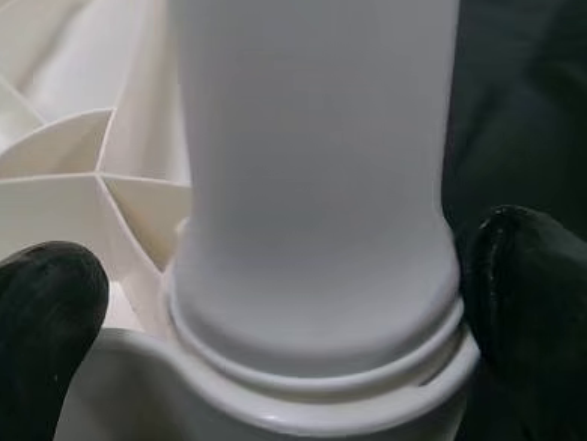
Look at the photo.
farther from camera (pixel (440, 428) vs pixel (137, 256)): pixel (137, 256)
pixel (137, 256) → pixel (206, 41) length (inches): 2.5
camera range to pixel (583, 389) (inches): 2.9
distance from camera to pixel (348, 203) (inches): 3.0
